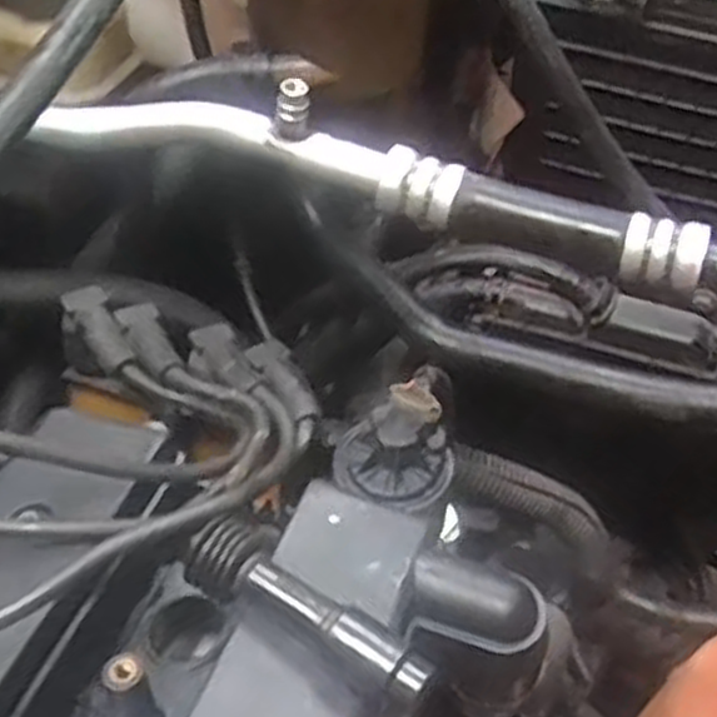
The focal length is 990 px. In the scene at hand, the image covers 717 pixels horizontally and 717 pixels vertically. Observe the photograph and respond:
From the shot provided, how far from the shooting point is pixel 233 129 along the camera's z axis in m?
0.441

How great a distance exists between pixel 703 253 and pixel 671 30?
0.183 metres

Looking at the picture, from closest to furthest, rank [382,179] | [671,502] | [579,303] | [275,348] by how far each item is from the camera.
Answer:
[382,179] → [275,348] → [579,303] → [671,502]

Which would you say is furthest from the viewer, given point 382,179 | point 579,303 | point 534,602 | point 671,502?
point 671,502

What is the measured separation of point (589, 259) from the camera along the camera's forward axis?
16.32 inches

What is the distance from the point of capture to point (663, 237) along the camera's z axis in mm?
399

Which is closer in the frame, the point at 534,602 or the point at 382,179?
the point at 534,602

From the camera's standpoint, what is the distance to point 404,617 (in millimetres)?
379

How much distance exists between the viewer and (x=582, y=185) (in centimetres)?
58.9

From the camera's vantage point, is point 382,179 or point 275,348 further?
point 275,348

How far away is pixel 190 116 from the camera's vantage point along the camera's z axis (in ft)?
1.452

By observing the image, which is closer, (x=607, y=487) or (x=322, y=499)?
(x=322, y=499)

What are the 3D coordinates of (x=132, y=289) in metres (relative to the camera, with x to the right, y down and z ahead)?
(-0.128, -0.040, 0.587)

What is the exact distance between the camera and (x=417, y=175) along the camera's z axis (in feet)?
1.382

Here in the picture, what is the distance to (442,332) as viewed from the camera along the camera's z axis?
52.6cm

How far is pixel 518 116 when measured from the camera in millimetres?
546

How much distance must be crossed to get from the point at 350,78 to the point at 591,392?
20.5cm

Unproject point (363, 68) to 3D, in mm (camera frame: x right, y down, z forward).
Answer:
(3, -150, 511)

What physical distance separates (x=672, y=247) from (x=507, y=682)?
0.622ft

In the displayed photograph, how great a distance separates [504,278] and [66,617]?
28.9cm

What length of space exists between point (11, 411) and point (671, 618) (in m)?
0.418

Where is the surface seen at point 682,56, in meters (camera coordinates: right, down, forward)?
(0.176, -0.165, 0.520)

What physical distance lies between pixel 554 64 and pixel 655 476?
45.2 cm
